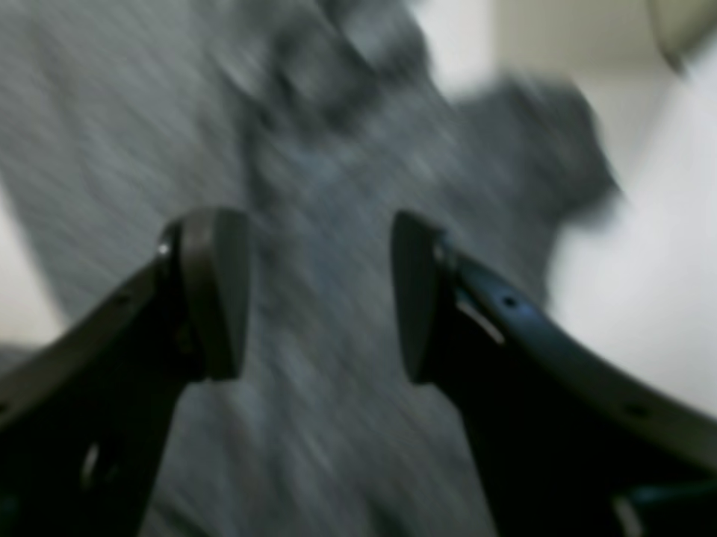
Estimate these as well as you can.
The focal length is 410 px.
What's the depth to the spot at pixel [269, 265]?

8.5 in.

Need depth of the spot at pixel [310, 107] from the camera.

10.0 in.

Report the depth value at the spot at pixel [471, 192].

10.6 in.

